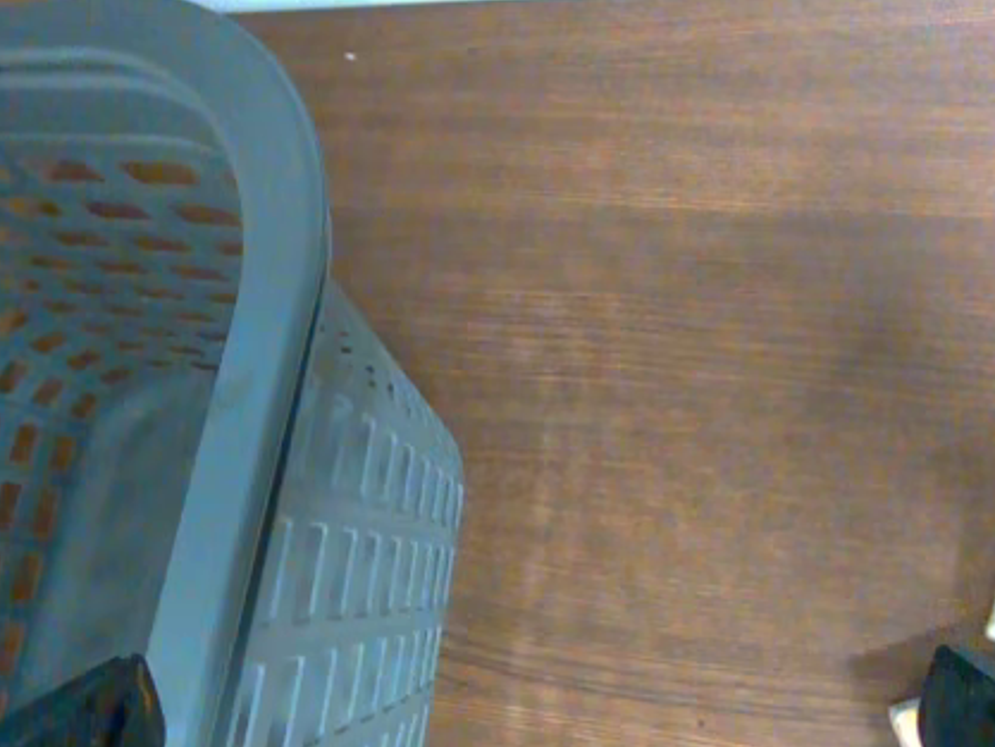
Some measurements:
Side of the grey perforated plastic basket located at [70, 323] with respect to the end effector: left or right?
left
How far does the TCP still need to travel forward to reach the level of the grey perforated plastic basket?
around 0.289 m
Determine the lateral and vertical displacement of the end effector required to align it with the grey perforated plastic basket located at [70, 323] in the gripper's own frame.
left by 0.234 m / down by 0.052 m
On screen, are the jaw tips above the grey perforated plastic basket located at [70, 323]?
no
